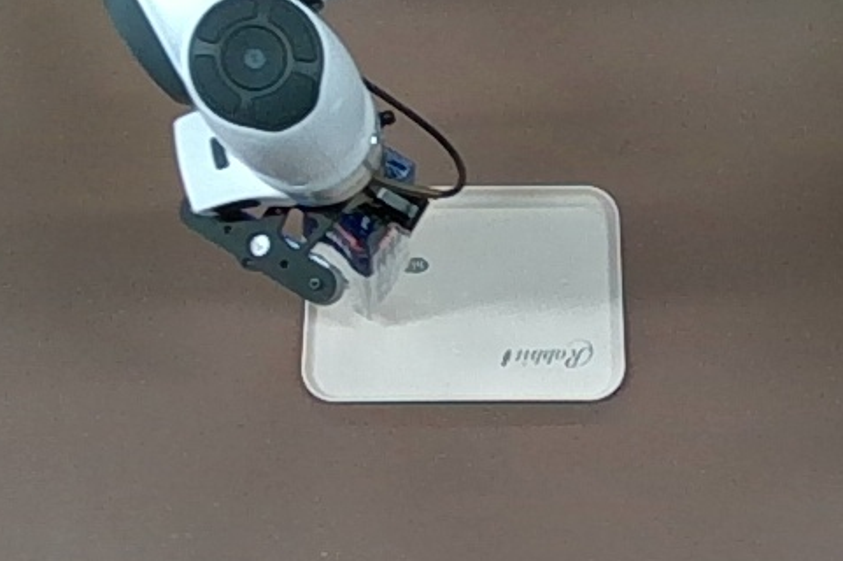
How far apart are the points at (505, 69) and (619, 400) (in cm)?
37.7
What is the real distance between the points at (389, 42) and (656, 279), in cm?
38.1
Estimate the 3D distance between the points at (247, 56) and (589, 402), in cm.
60.6
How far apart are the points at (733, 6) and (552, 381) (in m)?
0.465
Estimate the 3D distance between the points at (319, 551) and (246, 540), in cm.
6.8
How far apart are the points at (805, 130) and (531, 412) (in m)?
0.411
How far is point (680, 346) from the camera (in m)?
1.103
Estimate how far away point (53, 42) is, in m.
1.240
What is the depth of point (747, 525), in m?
1.046
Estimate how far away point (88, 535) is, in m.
1.055
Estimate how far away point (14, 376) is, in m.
1.111
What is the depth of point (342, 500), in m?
1.061
